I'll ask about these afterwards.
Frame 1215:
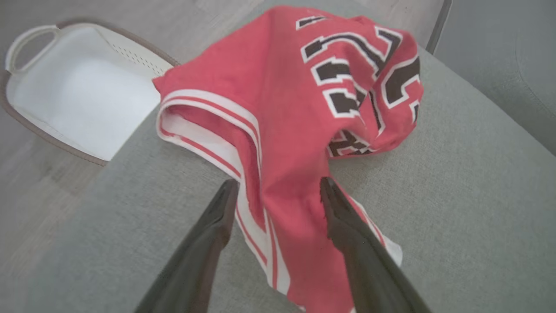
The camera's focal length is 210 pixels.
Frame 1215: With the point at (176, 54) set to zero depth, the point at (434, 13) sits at 29.7 centimetres.
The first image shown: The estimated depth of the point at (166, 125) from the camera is 17.3 centimetres.
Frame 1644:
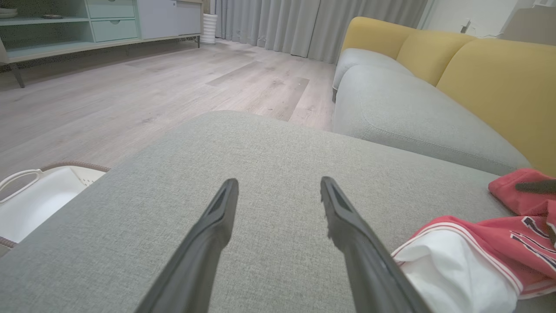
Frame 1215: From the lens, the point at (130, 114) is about 44.6 centimetres away.
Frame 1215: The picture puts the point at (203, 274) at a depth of 6.4 centimetres.
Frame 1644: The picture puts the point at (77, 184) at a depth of 55.3 centimetres.
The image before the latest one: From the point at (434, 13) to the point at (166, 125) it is 122.9 centimetres.
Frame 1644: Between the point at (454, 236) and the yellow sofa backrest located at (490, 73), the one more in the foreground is the point at (454, 236).
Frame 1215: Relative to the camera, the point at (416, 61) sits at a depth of 12.6 centimetres.
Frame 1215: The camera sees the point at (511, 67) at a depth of 39.9 centimetres.
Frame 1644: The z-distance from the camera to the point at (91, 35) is 140.7 centimetres.
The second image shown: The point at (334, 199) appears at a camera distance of 8.9 centimetres.
